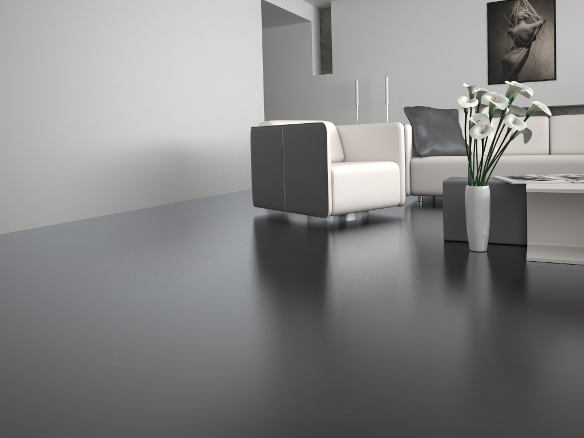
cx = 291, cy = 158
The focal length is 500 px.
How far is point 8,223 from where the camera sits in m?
3.25

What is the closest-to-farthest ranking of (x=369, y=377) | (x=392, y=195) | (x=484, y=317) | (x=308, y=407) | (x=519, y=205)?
(x=308, y=407) → (x=369, y=377) → (x=484, y=317) → (x=519, y=205) → (x=392, y=195)

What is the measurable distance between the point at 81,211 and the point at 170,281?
2064 mm

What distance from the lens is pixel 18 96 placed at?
332 centimetres

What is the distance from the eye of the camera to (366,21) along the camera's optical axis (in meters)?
6.89

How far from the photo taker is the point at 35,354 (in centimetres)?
133

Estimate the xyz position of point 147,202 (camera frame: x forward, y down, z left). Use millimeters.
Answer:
(4351, 376, 1253)

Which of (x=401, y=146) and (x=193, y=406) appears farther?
(x=401, y=146)

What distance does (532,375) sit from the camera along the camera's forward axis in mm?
1141

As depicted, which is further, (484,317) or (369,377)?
(484,317)

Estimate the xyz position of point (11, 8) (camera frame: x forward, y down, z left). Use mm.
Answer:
(3281, -979, 1831)

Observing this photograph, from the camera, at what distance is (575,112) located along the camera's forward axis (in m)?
6.01

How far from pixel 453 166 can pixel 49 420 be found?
355 centimetres

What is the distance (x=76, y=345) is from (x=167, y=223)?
210 centimetres

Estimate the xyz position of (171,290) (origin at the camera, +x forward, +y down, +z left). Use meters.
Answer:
(1.88, 0.49, 0.45)

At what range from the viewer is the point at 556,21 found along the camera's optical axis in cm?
581

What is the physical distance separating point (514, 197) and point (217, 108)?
3426 mm

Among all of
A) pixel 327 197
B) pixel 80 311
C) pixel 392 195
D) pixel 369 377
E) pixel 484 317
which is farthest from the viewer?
pixel 392 195

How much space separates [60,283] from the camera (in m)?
2.01

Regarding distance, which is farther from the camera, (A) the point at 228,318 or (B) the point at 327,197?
(B) the point at 327,197

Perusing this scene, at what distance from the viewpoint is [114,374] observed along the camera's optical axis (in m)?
1.20

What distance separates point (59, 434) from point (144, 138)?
3.54 metres

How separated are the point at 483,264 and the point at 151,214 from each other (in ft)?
8.64
